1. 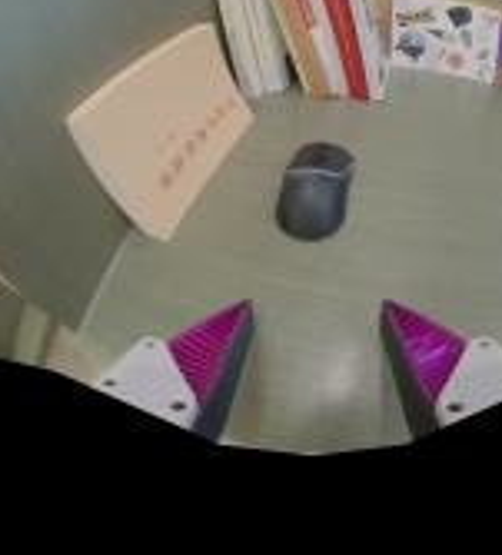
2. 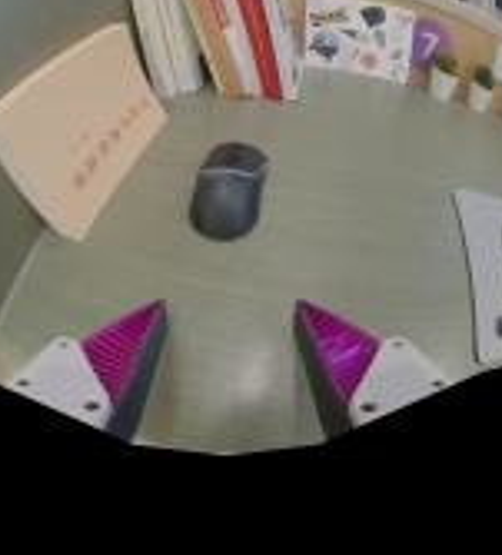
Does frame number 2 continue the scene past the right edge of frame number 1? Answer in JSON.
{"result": "yes"}

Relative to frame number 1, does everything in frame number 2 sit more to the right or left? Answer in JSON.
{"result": "left"}

